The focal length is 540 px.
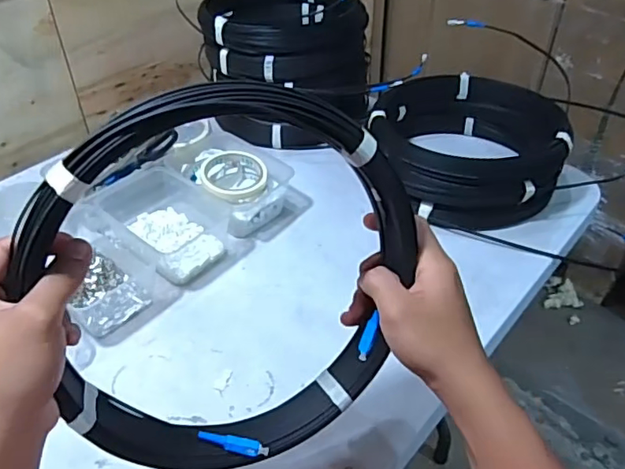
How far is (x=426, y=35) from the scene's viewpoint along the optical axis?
5.055 feet

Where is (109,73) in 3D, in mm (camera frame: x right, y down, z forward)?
(-405, -321, 1056)

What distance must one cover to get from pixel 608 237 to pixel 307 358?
3.907ft

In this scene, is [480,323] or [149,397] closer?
[149,397]

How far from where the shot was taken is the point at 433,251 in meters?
0.41

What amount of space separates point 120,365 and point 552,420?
1.11 meters

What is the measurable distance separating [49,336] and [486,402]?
277 millimetres

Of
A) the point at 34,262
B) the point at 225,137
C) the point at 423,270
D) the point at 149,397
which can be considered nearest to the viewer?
the point at 34,262

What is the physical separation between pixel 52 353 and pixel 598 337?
1533 millimetres

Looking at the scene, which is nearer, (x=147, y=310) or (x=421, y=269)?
(x=421, y=269)

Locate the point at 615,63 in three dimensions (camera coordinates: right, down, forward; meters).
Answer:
(0.686, -0.389, 1.260)

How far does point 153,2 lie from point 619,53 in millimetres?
1023

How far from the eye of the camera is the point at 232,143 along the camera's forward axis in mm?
853

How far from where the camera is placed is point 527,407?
4.391 feet

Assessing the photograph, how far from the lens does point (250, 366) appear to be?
0.59m

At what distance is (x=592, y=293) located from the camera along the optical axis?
5.314ft

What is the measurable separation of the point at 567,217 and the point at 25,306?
715 mm

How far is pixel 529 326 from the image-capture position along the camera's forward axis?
153.9 cm

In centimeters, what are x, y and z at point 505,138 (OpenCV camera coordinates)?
(31.0, -15.5, 88.5)

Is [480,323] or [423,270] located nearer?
[423,270]

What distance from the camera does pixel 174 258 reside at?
2.254 feet

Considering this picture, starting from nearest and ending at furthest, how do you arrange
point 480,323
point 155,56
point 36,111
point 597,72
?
1. point 480,323
2. point 36,111
3. point 155,56
4. point 597,72

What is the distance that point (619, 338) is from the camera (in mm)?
1506
